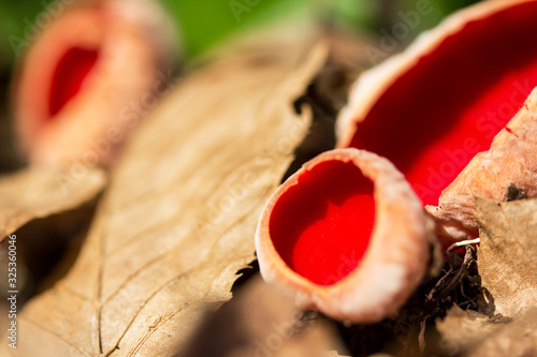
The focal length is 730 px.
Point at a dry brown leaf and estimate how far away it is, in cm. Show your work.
Pixel: (180, 210)
Opposite edges: (75, 354), (303, 39)
Size in pixels = √((303 − 75)² + (354 − 39)²) = 389 px
Physical size ≈ 6.2 cm
Depth = focal length × physical size / size in pixels = 730 × 6.2 / 389 = 11.6 cm
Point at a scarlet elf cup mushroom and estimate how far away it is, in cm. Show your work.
Pixel: (344, 237)
Opposite edges: (286, 181), (408, 295)
Size in pixels = √((408 − 286)² + (295 − 181)²) = 167 px
Physical size ≈ 2.0 cm
Depth = focal length × physical size / size in pixels = 730 × 2.0 / 167 = 8.7 cm
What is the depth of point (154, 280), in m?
0.106
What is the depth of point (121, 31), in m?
0.168
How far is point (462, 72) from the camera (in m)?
0.111
